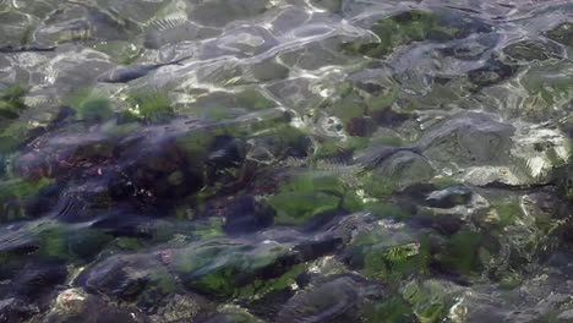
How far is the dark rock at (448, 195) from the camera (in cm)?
465.2
